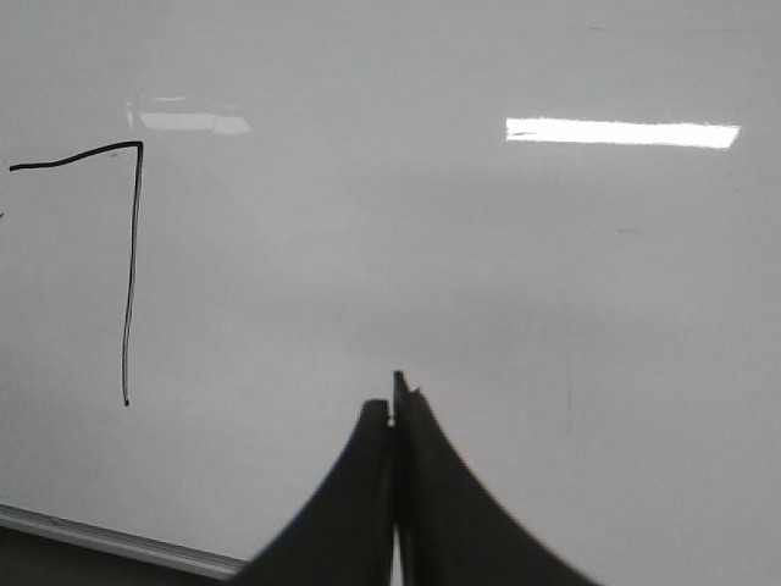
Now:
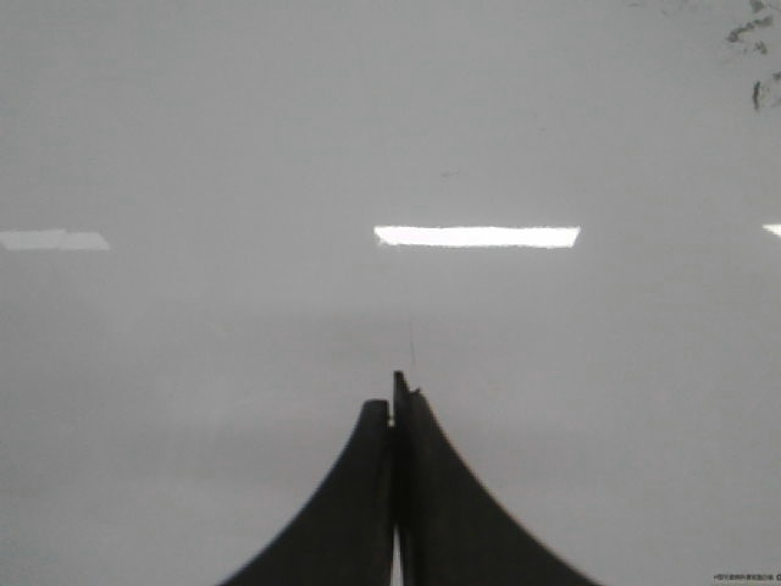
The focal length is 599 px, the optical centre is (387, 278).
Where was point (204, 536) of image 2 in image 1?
hidden
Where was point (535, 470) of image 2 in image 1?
[681, 527]
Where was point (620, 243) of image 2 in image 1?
out of view
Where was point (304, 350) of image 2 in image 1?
[467, 386]
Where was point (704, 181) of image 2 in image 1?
out of view
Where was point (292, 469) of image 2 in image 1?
hidden
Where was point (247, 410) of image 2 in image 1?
hidden
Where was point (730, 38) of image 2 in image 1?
out of view
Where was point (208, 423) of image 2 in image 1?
hidden
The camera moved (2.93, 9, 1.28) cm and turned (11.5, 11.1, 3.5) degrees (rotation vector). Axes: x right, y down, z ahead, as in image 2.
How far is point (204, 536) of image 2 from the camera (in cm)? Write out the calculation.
Match in image 1: hidden, so can't triangulate
Depth by eye: about 31.5 cm
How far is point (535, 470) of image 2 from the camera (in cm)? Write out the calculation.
Match in image 1: (681, 527)
Lens distortion: small
Without the rotation = (681, 527) rotated by (-11.5, -11.1, -3.5) degrees = (588, 639)
Parallax in y = 639 - 470 = 169 px
Pixels from centre = 639 - 278 = 361 px
Depth = (focal length * move down - pixels from centre * move ahead) / parallax = (599 * 9 - 361 * 1.28) / 169 = (5391 - 462.08) / 169 = 4928.92 / 169 = 29.2 cm
